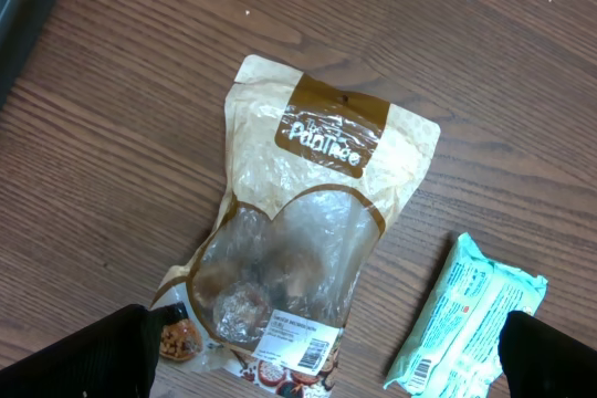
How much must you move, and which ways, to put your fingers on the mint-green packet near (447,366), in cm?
right by 8.9 centimeters, down by 15.4 centimeters, forward by 11.1 centimeters
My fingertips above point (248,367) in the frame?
yes
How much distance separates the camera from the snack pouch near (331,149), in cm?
about 25.2 centimeters
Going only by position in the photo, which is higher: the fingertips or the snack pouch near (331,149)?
the snack pouch near (331,149)
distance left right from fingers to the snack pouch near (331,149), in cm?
right by 0.4 centimeters
